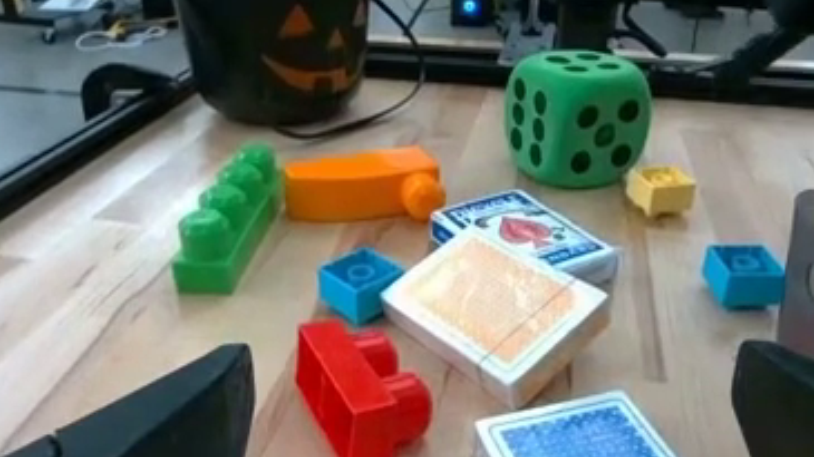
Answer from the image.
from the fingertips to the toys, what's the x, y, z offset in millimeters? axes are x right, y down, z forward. (16, 37, 206)
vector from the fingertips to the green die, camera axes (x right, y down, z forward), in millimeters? (90, -107, 377)
